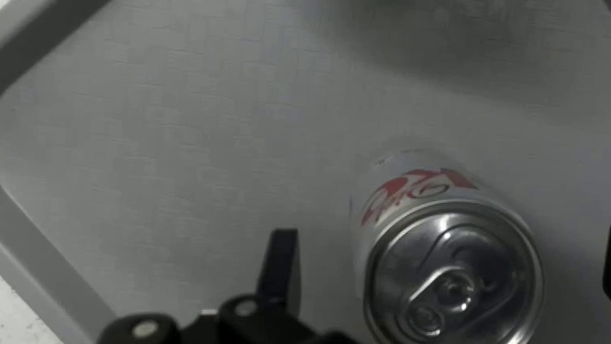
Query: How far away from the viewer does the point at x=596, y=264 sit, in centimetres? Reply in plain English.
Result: Measured from the camera, the point at x=596, y=264 is 26.5 centimetres away.
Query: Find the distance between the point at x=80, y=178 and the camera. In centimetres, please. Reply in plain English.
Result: The depth of the point at x=80, y=178 is 27.2 centimetres.
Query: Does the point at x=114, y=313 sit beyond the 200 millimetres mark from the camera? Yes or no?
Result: Yes.
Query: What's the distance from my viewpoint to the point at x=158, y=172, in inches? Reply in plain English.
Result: Relative to the camera, the point at x=158, y=172 sits at a depth of 10.6 inches.
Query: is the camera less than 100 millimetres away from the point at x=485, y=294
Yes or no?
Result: No.
